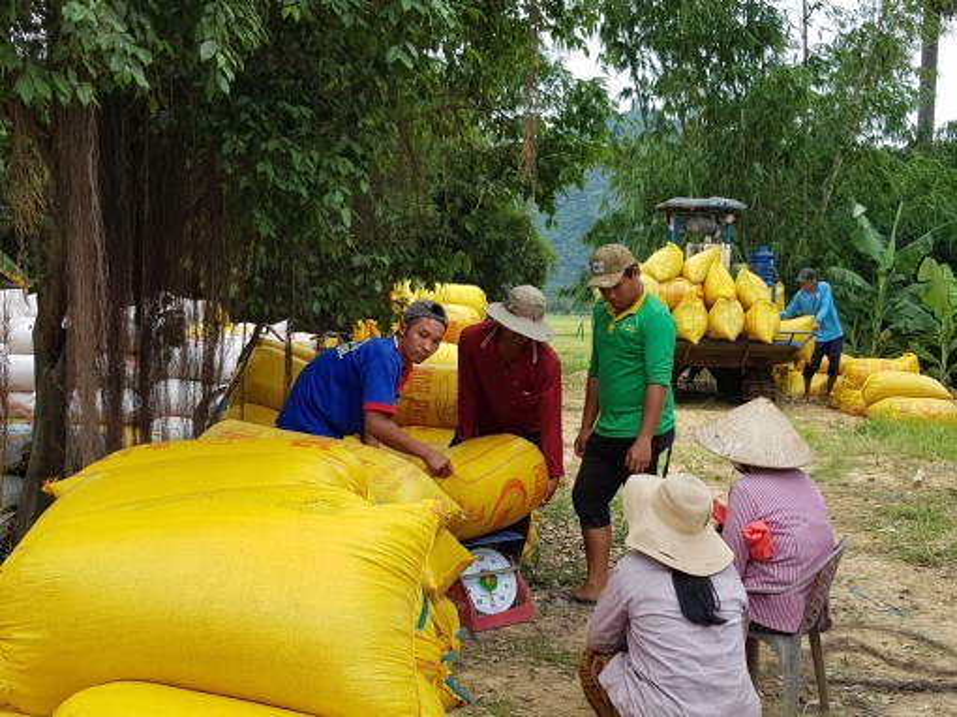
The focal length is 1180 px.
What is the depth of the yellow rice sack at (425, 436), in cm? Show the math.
Edges: (402, 429), (454, 433)
True size ≈ 26.4 cm
Size in the image = √((454 - 402)² + (433 - 429)²) = 52 px
Distance from the camera = focal length × true size / size in the image = 1180 × 26.4 / 52 = 599.1 cm
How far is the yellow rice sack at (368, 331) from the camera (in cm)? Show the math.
Edges: (352, 334), (382, 334)
True size ≈ 21.5 cm
Size in the image = 382 - 352 = 30 px
Distance from the camera = focal length × true size / size in the image = 1180 × 21.5 / 30 = 845.7 cm
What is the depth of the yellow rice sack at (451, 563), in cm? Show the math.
Edges: (460, 542), (424, 587)
True size ≈ 18.9 cm
Size in the image = √((460 - 424)² + (587 - 542)²) = 58 px
Distance from the camera = focal length × true size / size in the image = 1180 × 18.9 / 58 = 384.5 cm
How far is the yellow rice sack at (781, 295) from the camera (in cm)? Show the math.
Edges: (779, 281), (781, 311)
True size ≈ 34.1 cm
Size in the image = √((781 - 779)² + (311 - 281)²) = 30 px
Distance from the camera = focal length × true size / size in the image = 1180 × 34.1 / 30 = 1341.3 cm
